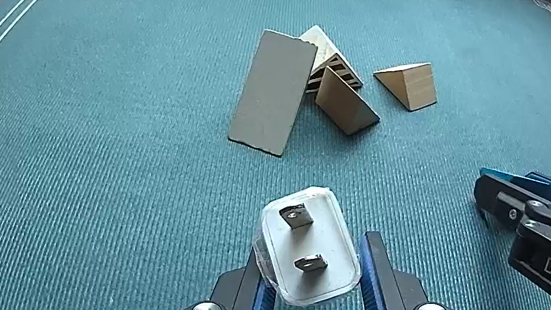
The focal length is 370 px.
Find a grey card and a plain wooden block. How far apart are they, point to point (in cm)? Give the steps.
Grey card: pixel (273, 91), depth ≈ 18.5 cm
Plain wooden block: pixel (337, 100), depth ≈ 20.2 cm
Offset across the image ≈ 3.3 cm
Depth offset = 20.2 − 18.5 = 1.7 cm
Total distance = √(offset across the image² + depth offset²) = √(3.3² + 1.7²) = 3.7 cm
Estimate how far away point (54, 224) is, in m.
0.131
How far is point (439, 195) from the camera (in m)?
0.193
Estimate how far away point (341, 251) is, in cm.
9.5
